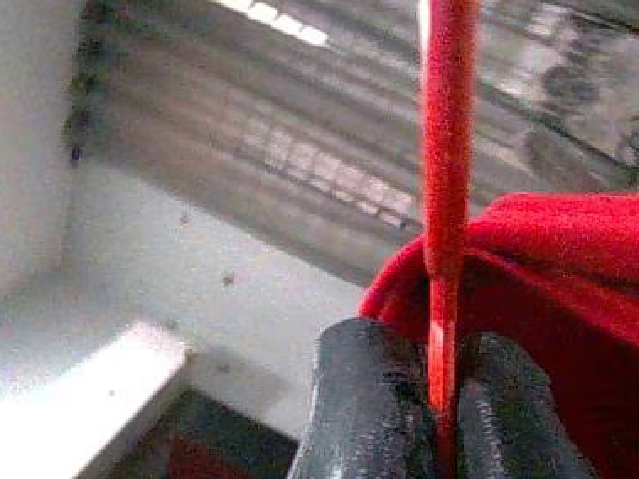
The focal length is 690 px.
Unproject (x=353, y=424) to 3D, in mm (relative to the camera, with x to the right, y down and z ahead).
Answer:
(3, 18, 66)

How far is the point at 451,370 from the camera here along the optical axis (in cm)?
7.7

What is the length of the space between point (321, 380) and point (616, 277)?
4.7cm

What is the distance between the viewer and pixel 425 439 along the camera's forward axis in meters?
0.065

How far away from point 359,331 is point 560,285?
36 mm

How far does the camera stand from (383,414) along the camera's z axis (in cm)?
6.6

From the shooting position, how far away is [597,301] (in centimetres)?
9.6

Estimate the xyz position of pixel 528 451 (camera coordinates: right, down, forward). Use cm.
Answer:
(2.0, 2.0, 6.3)

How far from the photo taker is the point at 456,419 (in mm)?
73

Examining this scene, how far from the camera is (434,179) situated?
74 mm

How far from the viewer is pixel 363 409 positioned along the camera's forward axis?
0.068 meters

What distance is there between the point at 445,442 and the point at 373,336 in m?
0.015

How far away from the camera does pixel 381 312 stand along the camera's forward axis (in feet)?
0.323

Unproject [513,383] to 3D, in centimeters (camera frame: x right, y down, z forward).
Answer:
(2.1, 1.6, 7.2)

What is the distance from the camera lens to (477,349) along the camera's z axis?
0.259 ft
